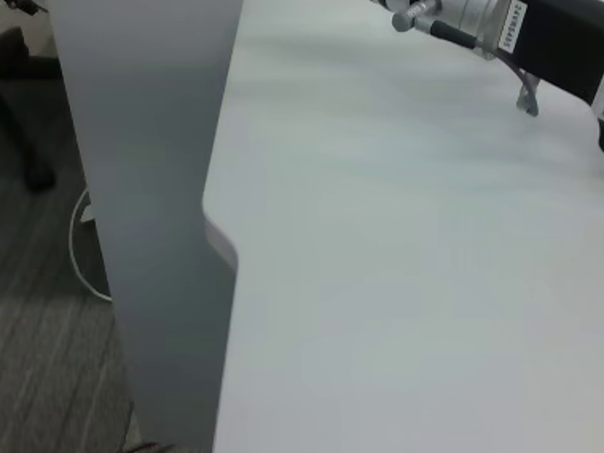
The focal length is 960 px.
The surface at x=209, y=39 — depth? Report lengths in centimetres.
92.8 centimetres
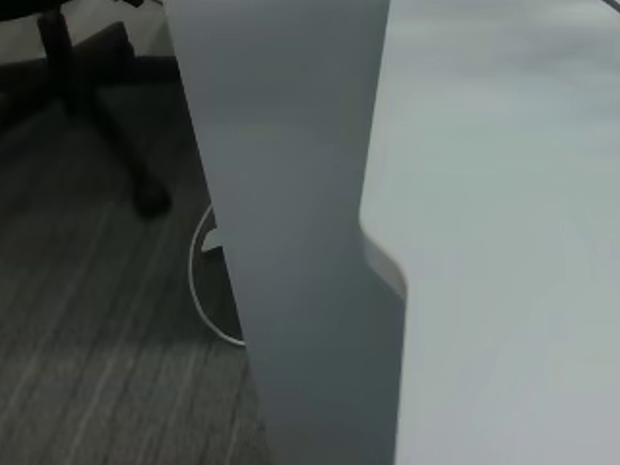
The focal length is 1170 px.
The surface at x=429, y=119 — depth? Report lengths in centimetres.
59.3 centimetres
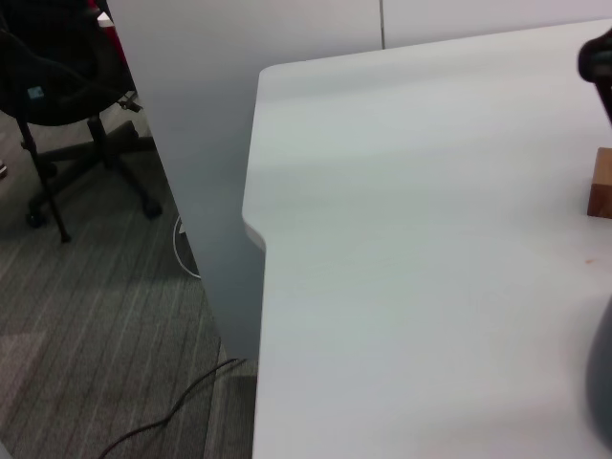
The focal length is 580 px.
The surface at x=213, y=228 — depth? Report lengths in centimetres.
107.7 centimetres
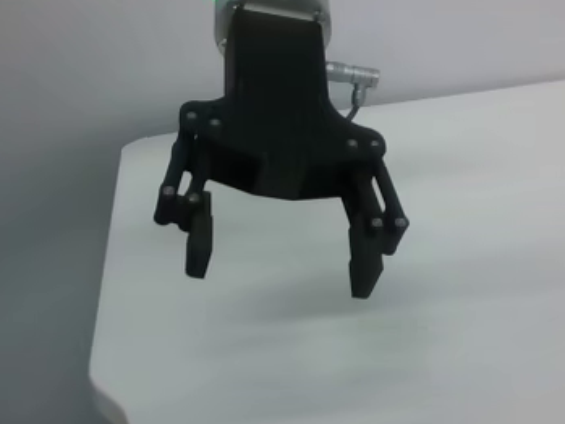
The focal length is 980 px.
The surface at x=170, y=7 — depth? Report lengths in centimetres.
84.4 centimetres
